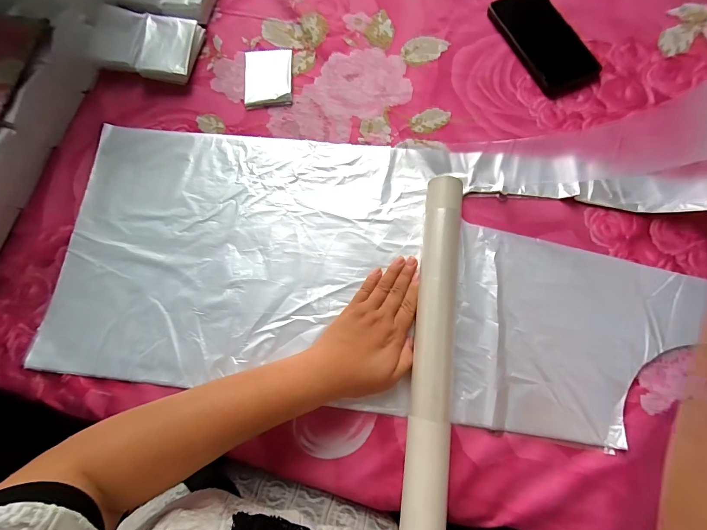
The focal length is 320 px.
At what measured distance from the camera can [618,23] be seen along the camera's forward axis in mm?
441

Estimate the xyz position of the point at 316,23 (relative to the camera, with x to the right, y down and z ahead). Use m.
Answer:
(-0.051, -0.336, 0.460)

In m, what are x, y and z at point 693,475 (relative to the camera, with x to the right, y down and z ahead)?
(0.208, 0.129, 0.197)

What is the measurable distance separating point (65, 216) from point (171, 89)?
0.211 meters

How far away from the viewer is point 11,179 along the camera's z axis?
372mm

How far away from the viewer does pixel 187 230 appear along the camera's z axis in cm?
38.5

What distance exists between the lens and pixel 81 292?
1.204 feet

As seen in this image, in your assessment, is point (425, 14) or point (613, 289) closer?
point (613, 289)

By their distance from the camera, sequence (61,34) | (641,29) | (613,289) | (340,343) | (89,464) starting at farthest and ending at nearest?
(641,29)
(61,34)
(613,289)
(340,343)
(89,464)

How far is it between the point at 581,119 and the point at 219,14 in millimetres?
510

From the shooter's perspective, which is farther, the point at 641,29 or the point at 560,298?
the point at 641,29

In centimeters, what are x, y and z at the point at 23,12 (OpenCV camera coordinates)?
(-39.9, -30.5, 39.7)

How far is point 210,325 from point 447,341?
253 millimetres

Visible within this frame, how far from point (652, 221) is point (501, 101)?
8.71 inches

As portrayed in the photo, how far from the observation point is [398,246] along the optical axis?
37.1cm

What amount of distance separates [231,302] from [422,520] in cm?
27.6

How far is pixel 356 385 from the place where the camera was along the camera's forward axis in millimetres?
293

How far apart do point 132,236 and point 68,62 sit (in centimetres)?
23.6

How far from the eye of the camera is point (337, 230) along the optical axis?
0.379m

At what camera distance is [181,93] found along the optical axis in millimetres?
441

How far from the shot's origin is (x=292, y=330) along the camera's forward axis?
35.1 cm

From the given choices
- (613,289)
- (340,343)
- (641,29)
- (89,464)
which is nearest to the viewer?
(89,464)

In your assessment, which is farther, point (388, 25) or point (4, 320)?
point (388, 25)
